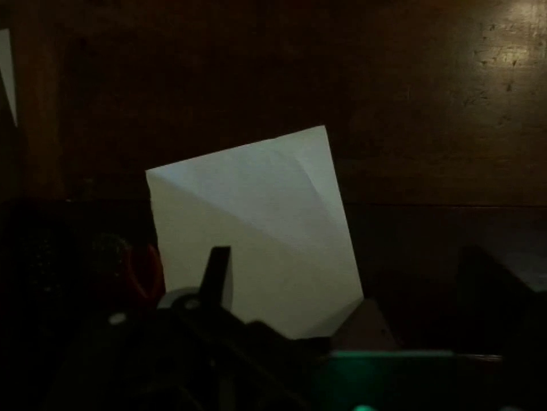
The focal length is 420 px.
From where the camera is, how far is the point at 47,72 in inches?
22.26

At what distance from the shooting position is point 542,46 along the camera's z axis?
52.0 cm

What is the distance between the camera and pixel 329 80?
0.542 metres

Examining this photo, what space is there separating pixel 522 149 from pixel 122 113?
530 millimetres

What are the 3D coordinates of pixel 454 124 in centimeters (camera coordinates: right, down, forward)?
(23.4, -10.5, 54.4)

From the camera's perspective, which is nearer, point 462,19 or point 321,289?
point 462,19

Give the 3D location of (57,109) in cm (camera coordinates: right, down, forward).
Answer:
(-29.7, -13.2, 57.3)

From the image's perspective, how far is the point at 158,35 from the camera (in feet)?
1.790

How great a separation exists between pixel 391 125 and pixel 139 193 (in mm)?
355

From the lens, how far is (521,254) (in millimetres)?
574

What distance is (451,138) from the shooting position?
0.548m

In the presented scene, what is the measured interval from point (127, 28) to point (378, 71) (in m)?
0.331

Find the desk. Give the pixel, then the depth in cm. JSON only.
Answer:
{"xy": [243, 75], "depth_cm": 54.7}

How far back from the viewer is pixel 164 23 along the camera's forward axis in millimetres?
542

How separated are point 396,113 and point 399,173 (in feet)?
0.260

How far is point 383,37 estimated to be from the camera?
0.528 metres
